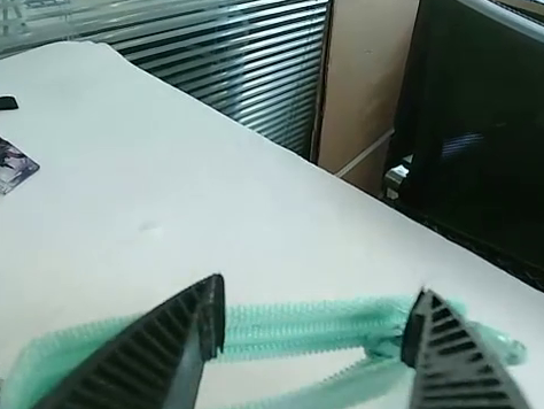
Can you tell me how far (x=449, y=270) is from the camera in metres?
0.41

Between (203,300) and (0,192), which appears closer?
(203,300)

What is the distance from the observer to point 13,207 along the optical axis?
39.9cm

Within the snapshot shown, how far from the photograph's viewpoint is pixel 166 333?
10.6 cm

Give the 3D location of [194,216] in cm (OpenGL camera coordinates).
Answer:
(-6.3, -1.0, -41.6)

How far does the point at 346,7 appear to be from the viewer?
116.6 cm

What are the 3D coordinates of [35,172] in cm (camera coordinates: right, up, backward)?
(-20.3, 2.7, -44.0)

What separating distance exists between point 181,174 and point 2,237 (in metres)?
0.15

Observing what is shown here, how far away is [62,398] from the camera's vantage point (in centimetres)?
8.5

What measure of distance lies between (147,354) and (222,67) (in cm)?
102.9

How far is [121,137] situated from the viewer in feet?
1.57

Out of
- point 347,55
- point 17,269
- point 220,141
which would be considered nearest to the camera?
point 17,269

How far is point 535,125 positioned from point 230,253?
0.36 m

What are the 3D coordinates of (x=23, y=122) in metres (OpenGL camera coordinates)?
(-0.232, 0.077, -0.480)

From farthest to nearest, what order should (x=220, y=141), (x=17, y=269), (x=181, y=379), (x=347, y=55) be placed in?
(x=347, y=55) > (x=220, y=141) > (x=17, y=269) > (x=181, y=379)

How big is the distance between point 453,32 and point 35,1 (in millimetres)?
557

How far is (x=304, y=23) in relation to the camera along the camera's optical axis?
47.43 inches

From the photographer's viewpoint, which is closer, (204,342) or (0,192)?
(204,342)

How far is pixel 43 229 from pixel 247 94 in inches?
33.30

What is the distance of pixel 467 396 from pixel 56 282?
0.32m

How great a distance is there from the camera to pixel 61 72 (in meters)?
0.55

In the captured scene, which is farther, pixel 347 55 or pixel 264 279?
pixel 347 55

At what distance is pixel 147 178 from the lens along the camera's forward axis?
0.44 meters
